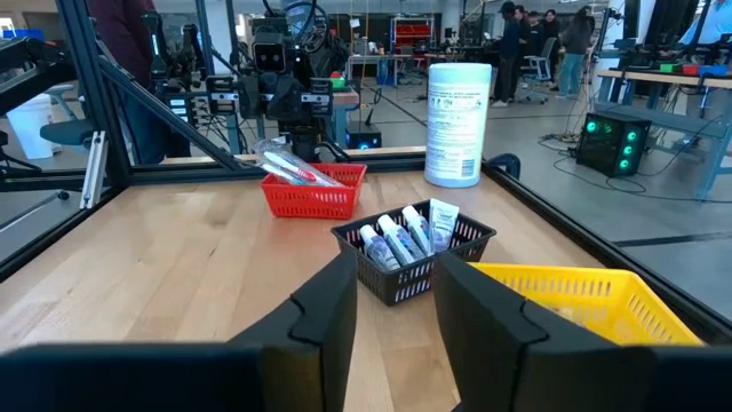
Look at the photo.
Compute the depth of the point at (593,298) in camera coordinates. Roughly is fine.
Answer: roughly 33 centimeters
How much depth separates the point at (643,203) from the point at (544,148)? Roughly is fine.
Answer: roughly 125 centimeters
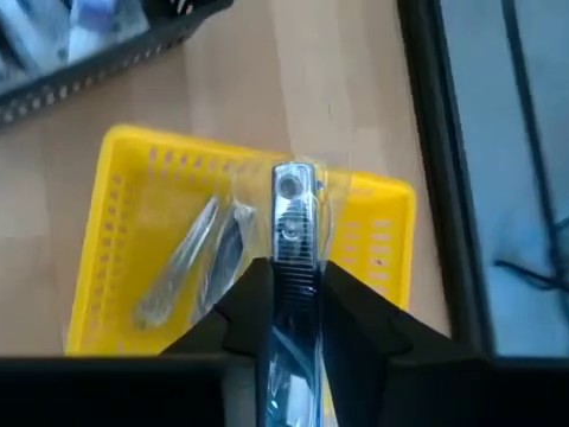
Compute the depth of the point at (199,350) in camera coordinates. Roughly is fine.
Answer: roughly 6 centimeters
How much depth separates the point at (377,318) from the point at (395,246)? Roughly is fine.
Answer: roughly 13 centimeters
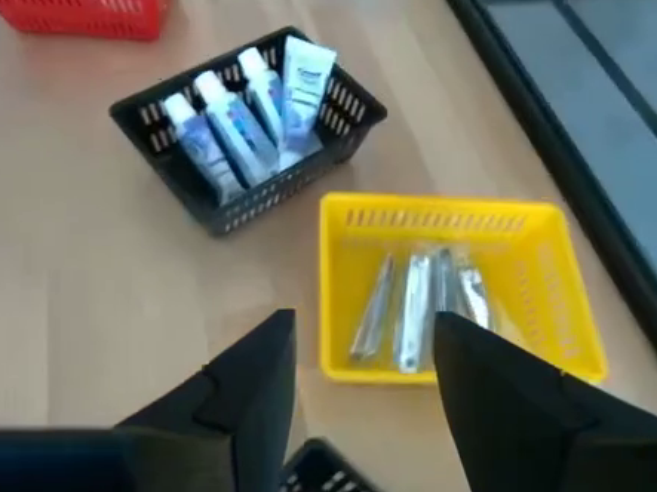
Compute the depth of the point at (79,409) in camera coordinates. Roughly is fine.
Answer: roughly 27 centimeters
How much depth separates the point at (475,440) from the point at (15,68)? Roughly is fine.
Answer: roughly 31 centimeters
